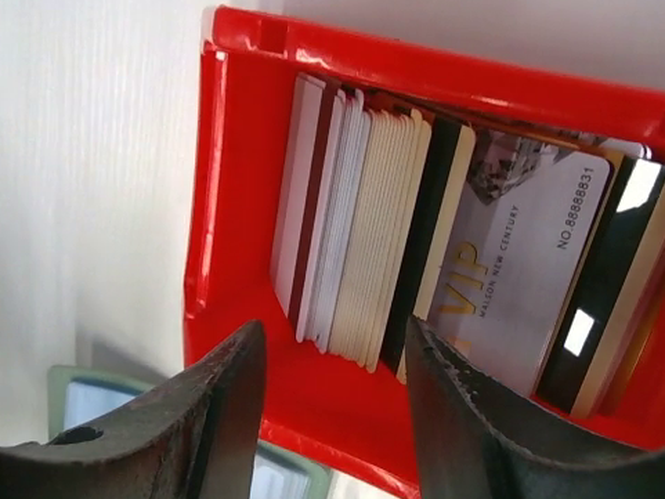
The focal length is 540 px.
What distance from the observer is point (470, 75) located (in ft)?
0.386

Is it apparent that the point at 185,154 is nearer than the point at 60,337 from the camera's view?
Yes

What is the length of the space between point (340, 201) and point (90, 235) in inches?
6.40

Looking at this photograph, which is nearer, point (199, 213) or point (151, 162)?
point (199, 213)

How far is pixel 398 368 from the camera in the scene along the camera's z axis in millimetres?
192

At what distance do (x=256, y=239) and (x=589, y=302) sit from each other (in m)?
0.118

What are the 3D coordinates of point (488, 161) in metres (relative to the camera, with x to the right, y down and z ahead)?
(0.048, -0.027, 0.164)

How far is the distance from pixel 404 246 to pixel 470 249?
0.071 feet

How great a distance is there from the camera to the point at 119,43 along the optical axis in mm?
241

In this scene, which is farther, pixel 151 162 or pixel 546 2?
pixel 151 162

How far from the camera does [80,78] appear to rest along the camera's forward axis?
0.256 meters

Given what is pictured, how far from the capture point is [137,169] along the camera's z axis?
0.258 m

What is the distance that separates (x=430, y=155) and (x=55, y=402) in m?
0.286

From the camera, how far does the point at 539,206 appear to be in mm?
161

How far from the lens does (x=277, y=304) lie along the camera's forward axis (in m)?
0.215

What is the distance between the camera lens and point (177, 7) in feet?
0.734

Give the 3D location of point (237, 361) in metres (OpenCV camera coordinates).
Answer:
(-0.019, 0.023, 0.109)

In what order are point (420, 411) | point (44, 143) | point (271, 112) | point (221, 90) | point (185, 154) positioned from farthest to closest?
point (44, 143) → point (185, 154) → point (271, 112) → point (221, 90) → point (420, 411)

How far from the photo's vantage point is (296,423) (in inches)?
6.56

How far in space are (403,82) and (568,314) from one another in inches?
3.72

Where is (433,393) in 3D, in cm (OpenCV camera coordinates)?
(1.9, 2.7, 10.2)

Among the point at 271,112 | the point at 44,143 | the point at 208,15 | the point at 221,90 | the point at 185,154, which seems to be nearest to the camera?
the point at 221,90

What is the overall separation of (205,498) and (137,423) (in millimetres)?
15
